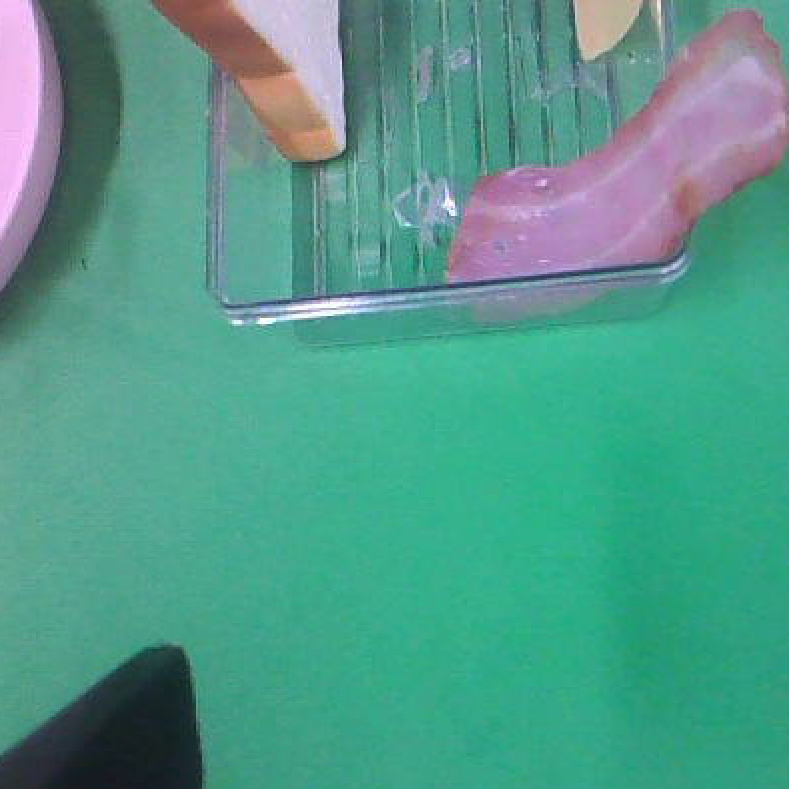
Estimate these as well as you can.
Operator: Scanning upward from the bottom edge of the image, which of the pink-red bacon strip seen at column 616, row 208 or the cheese seen at column 594, row 28 do you hit first?
Robot: the pink-red bacon strip
Operator: If you read the image row by row starting at the bottom edge, which of the pink-red bacon strip seen at column 616, row 208 or the cheese seen at column 594, row 28 comes up first?
Robot: the pink-red bacon strip
